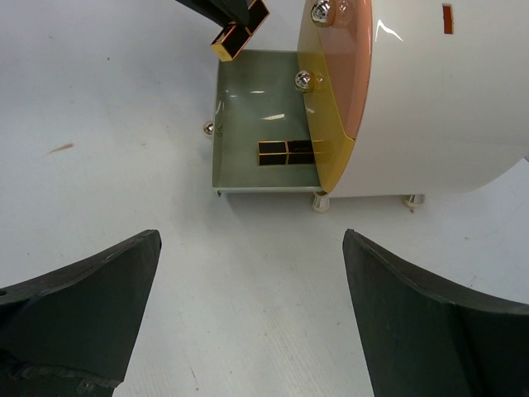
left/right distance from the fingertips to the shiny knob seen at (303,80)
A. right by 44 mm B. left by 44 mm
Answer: A
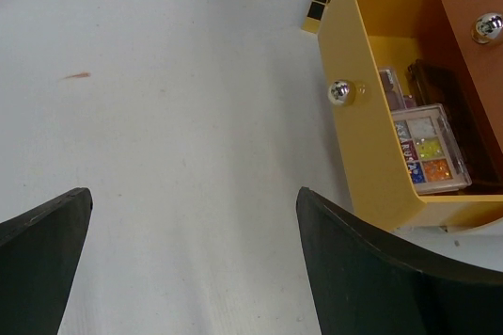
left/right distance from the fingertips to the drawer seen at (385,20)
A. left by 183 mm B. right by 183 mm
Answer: B
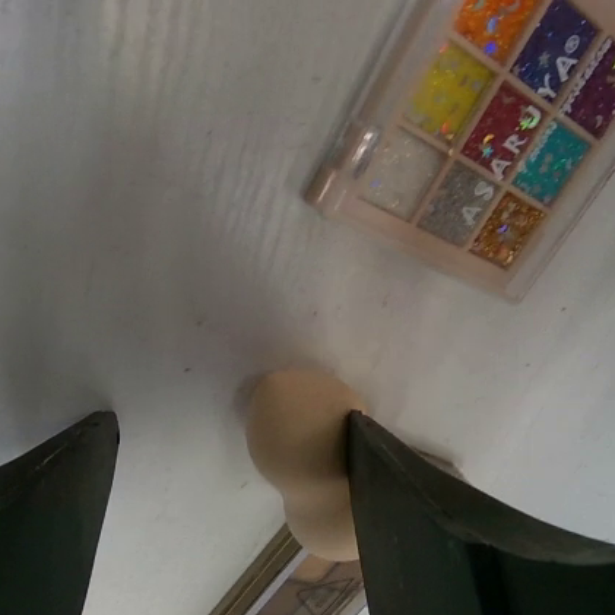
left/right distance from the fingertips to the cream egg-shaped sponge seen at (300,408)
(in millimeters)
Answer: Right by 19 mm.
